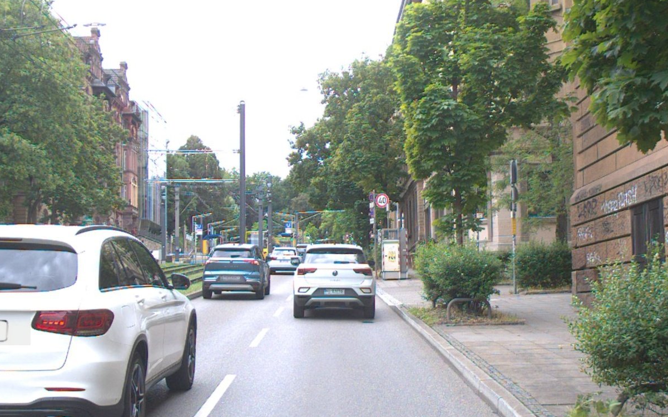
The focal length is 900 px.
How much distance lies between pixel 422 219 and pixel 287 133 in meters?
13.6

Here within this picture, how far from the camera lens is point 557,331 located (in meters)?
14.0

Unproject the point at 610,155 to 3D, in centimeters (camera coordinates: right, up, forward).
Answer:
(525, 95, 1696)

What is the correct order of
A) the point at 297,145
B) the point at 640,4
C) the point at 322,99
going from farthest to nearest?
the point at 297,145 > the point at 322,99 > the point at 640,4

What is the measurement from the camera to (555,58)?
65.5 ft

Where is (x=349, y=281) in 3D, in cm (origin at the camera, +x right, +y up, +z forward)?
(31, -142, 1836)

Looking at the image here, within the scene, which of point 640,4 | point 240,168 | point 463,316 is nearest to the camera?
point 640,4

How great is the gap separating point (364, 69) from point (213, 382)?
107 ft

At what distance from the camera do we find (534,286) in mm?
24177

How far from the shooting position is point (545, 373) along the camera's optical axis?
951 cm

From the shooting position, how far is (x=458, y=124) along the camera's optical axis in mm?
16396

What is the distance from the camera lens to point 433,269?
16557mm

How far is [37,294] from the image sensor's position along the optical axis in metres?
5.45

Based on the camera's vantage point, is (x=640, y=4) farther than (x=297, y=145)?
No

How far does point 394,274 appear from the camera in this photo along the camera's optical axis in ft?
123

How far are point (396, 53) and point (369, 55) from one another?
29.0 metres

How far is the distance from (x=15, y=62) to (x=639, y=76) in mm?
41453

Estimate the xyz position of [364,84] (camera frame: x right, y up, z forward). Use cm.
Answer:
(143, 549, 4201)

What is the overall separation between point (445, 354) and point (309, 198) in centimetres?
4789

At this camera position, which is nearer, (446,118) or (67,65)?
(446,118)

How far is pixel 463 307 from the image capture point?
16284mm

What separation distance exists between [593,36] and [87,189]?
189ft

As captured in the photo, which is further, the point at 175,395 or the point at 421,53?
the point at 421,53
